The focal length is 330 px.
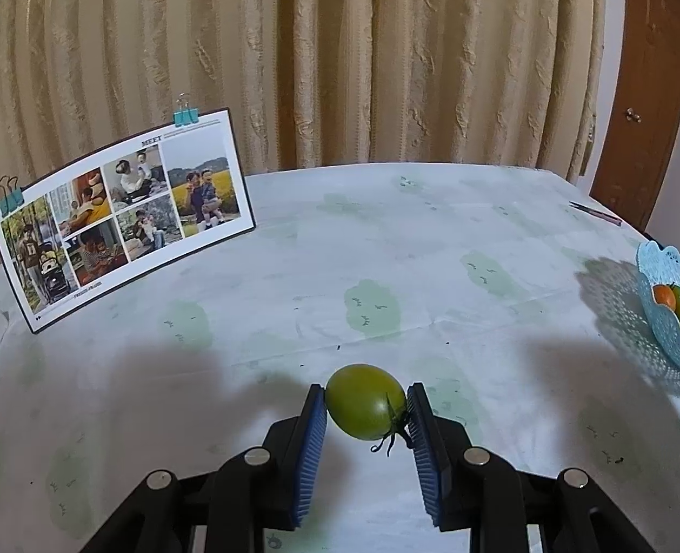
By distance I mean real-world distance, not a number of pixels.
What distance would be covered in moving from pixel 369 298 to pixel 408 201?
19.5 cm

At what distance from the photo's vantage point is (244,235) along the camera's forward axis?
36.2 cm

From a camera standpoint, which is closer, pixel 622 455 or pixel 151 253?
pixel 622 455

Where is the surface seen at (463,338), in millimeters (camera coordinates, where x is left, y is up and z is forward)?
(-92, -45, 234)

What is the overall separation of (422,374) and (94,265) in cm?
32.8

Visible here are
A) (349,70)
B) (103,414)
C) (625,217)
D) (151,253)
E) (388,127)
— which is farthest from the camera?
(625,217)

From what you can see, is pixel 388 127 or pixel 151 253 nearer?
pixel 151 253

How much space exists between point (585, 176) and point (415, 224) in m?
1.460

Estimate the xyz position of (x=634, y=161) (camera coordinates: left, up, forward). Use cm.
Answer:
(-168.7, 74.1, 128.9)

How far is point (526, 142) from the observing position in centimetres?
94.4

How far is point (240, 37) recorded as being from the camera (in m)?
0.563

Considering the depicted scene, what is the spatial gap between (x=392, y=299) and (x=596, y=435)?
7.59 inches

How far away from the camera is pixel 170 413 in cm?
18.7

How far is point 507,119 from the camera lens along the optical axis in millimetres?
893

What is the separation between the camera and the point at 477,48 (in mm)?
659

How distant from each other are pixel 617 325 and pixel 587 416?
0.127 metres

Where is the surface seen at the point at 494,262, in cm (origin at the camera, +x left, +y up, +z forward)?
(-15.6, 1.7, 31.2)

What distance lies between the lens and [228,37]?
56.7 centimetres

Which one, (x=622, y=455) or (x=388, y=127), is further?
(x=388, y=127)

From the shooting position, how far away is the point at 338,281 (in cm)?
29.2

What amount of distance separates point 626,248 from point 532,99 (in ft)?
2.511

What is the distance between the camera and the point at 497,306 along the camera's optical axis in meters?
0.260

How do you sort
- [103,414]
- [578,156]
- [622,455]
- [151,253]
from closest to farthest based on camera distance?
[622,455] → [103,414] → [151,253] → [578,156]
